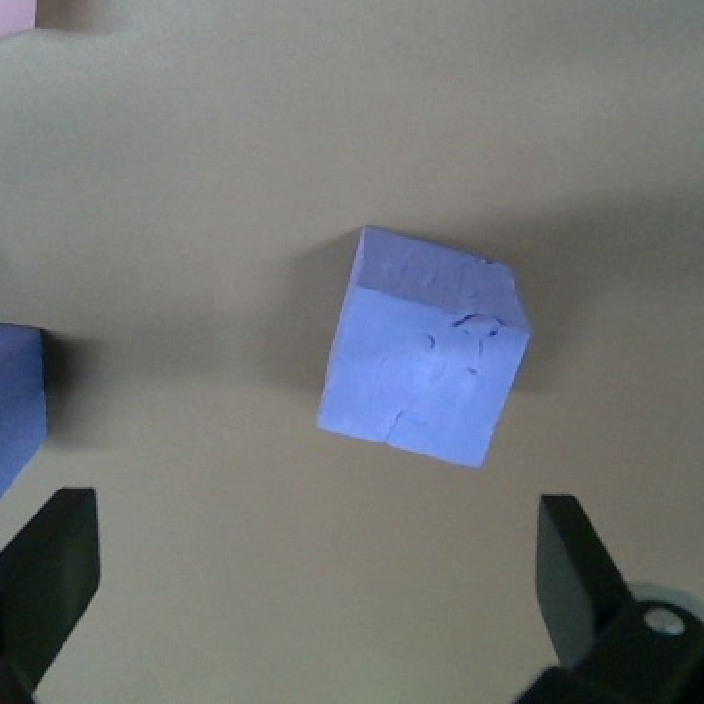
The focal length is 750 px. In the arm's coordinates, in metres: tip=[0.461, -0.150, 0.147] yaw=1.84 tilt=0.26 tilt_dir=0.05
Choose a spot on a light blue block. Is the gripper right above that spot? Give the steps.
Light blue block: pixel (433, 329)
Where the gripper would land: (350, 340)
Gap right in the image ≈ 0.028 m
Gap up in the image ≈ 0.004 m
Image right, in the arm's axes = (cos(yaw), sin(yaw)) = (cos(1.84), sin(1.84)) = (-0.266, 0.964)
Image up, in the arm's axes = (-sin(yaw), cos(yaw)) = (-0.964, -0.266)
Move = gap right × image right + gap up × image up = 0.028 × (-0.266, 0.964) + 0.004 × (-0.964, -0.266) = (-0.011, 0.026) m
Goal = tip + move = (0.461, -0.150) + (-0.011, 0.026) = (0.450, -0.124) m
Length of the move = √((-0.011)² + 0.026²) = 0.028 m
Lined up (within 0.02 m)? 0.028 ≥ 0.02, so no
